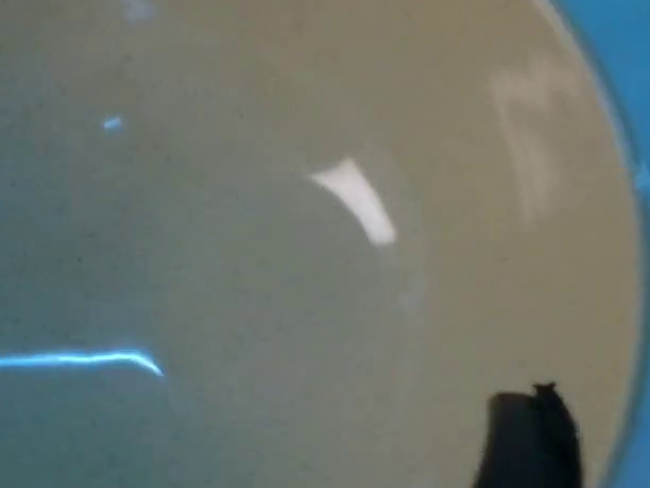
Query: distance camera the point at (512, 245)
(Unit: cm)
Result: 25.6 centimetres.
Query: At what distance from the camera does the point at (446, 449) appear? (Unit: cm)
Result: 26.8 centimetres.
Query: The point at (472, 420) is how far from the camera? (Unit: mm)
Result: 263 millimetres.
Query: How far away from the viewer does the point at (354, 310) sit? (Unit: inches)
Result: 11.6 inches.
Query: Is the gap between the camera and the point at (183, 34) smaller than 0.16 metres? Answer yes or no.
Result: No.
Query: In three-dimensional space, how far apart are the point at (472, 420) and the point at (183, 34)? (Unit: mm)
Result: 142 millimetres.
